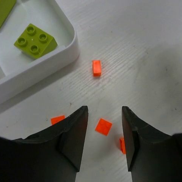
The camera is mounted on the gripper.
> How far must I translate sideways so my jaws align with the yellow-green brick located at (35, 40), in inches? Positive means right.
-3.1
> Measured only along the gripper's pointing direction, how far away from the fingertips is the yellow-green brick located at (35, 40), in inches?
2.7
